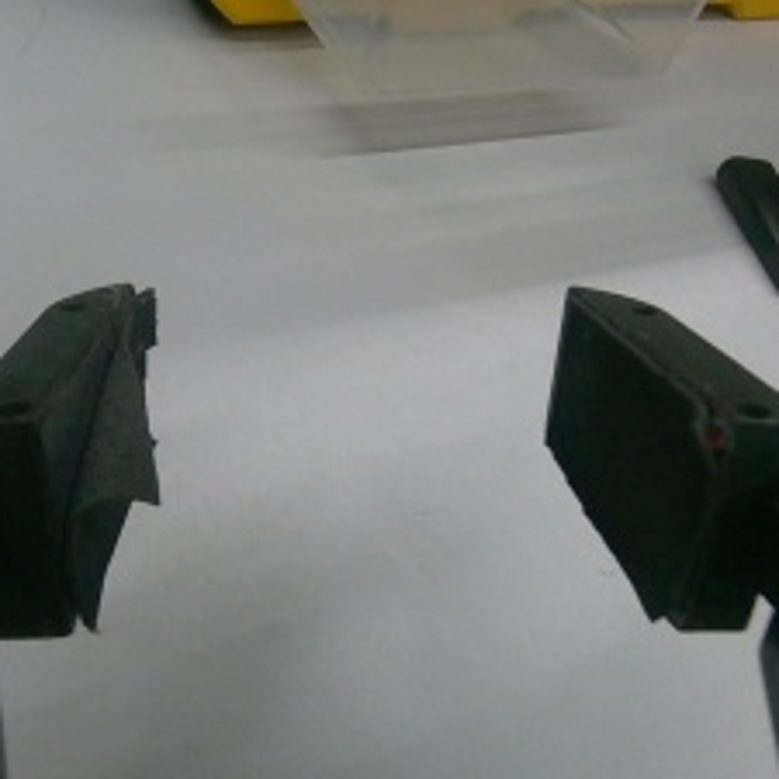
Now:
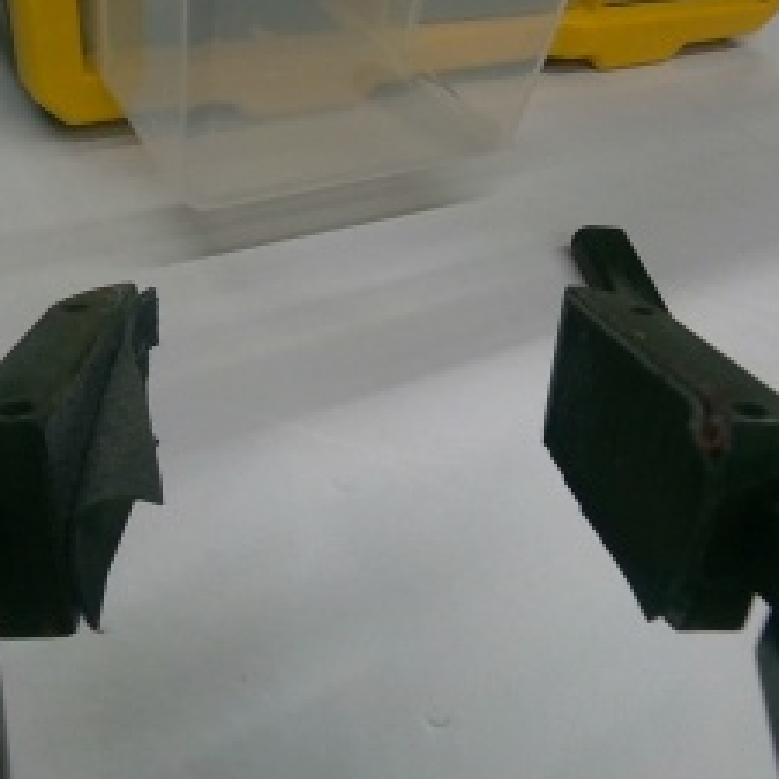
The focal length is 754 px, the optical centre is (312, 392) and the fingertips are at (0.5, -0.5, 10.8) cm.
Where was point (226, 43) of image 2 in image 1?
out of view
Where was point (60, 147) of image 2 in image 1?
[224, 45]
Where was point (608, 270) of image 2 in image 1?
[755, 200]
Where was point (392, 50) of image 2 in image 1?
out of view
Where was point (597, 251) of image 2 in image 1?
[743, 182]
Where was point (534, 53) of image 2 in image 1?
out of view
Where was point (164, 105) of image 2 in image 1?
[341, 11]
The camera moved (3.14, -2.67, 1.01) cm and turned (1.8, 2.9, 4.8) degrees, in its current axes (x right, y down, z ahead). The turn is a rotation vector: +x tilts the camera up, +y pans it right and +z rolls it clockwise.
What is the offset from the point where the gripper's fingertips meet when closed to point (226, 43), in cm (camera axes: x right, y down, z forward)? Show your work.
Same point in image 1: out of view, so can't triangulate
Estimated depth ≈ 17.2 cm
Right of the camera = (x − centre x) × depth ÷ focal length = (226 − 312) × 17.2 ÷ 754 = -2.0 cm
Down from the camera = (y − centre y) × depth ÷ focal length = (43 − 392) × 17.2 ÷ 754 = -8.0 cm
Offset = (right, down, depth) − fingertips = (-2.0, -8.0, 17.2) − (0.5, -0.5, 10.8) = (-2.5, -7.5, 6.4) cm
Would closing now pinch that exact spot? no
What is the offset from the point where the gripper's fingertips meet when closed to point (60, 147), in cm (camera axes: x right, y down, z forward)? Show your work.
Same point in image 1: (224, 45)
Lens distortion: small
Without the rotation = (224, 45) rotated by (-1.8, -2.9, -4.8) degrees = (159, 81)
Shift in x = 159 − 60 = 99 px
Pixels from centre = 159 − 312 = -153 px
Depth = (focal length × move right − pixels from centre × move ahead) ÷ shift = (754 × 3.14 − (-153) × 1.01) ÷ 99 = (2367.56 − (-154.53)) ÷ 99 = 2522.09 ÷ 99 = 25.5 cm
Right of the camera = (x − centre x) × depth ÷ focal length = (60 − 312) × 25.5 ÷ 754 = -8.5 cm
Down from the camera = (y − centre y) × depth ÷ focal length = (147 − 392) × 25.5 ÷ 754 = -8.3 cm
Offset = (right, down, depth) − fingertips = (-8.5, -8.3, 25.5) − (0.5, -0.5, 10.8) = (-9.0, -7.8, 14.7) cm
Would closing now pinch that exact spot? no
